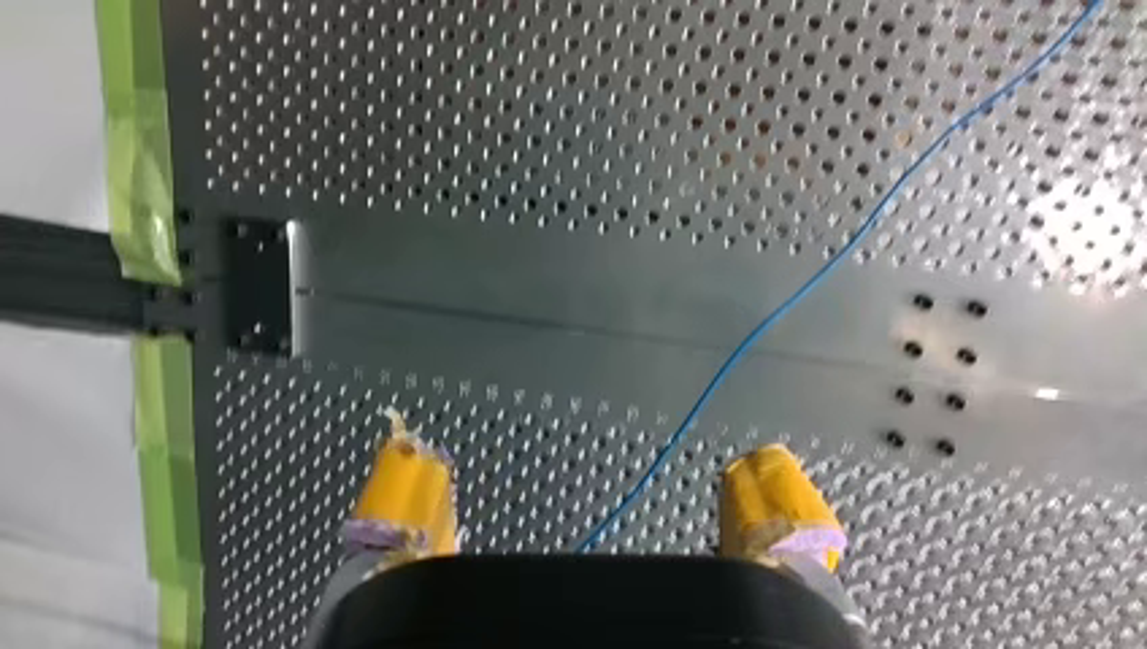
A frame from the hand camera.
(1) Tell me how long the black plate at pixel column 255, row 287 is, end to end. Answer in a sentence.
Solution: The longest side of the black plate at pixel column 255, row 287 is approximately 95 mm.
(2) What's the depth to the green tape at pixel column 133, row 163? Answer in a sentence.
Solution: Along the camera's viewing axis, the green tape at pixel column 133, row 163 is 575 mm out.
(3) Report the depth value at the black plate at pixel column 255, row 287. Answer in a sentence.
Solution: Relative to the camera, the black plate at pixel column 255, row 287 sits at a depth of 579 mm.
